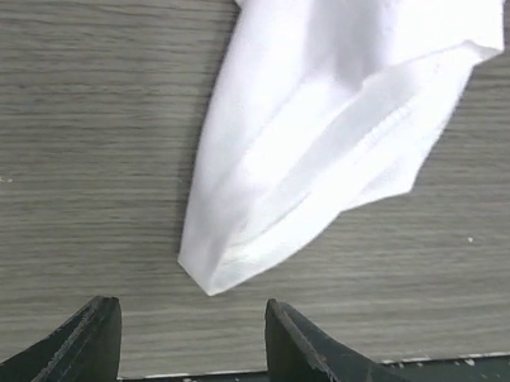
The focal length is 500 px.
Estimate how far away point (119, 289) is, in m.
0.20
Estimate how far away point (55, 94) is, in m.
0.18
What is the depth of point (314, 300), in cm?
21.3
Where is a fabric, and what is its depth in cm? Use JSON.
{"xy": [357, 44], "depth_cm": 15.9}
